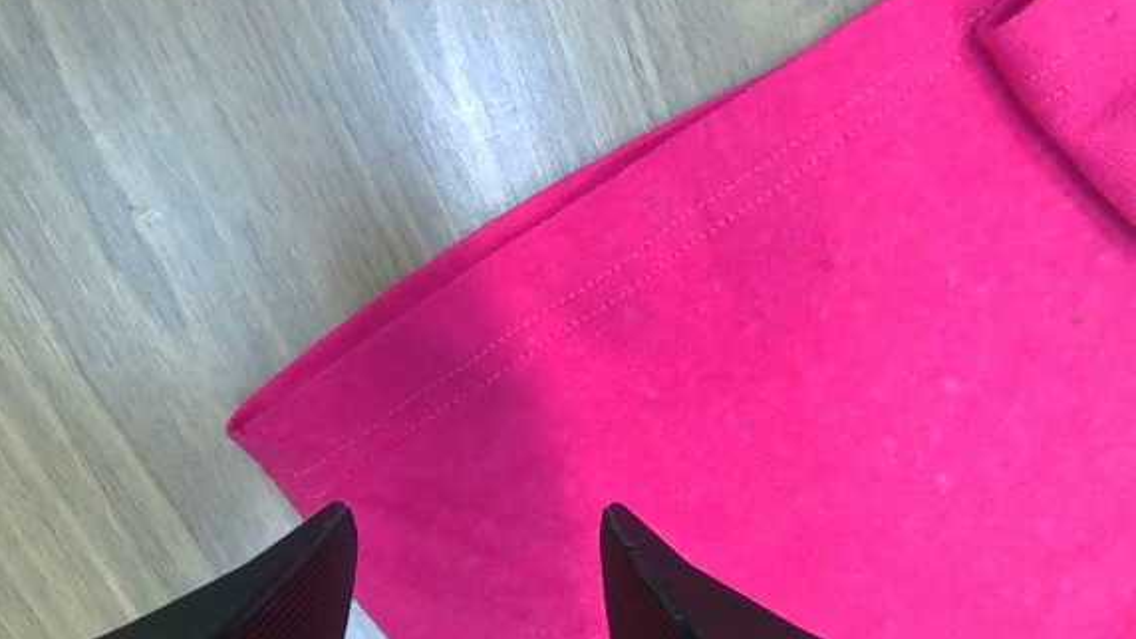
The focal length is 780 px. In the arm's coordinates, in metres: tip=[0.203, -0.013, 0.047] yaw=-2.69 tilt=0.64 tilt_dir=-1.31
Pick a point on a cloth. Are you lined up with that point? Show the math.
Cloth: pixel (821, 328)
Spot straight below the gripper: (457, 468)
Error right in the picture ≈ 0.089 m
Error up in the picture ≈ 0.031 m
Picture right, in the arm's axes = (cos(yaw), sin(yaw)) = (cos(-2.69), sin(-2.69)) = (-0.900, -0.436)
Picture up, in the arm's axes = (-sin(yaw), cos(yaw)) = (0.436, -0.900)
Move = error right × picture right + error up × picture up = 0.089 × (-0.900, -0.436) + 0.031 × (0.436, -0.900) = (-0.067, -0.067) m
Goal = tip + move = (0.203, -0.013) + (-0.067, -0.067) = (0.136, -0.080) m
Distance to move = √((-0.067)² + (-0.067)²) = 0.095 m
Lined up (within 0.02 m)? 0.095 ≥ 0.02, so no
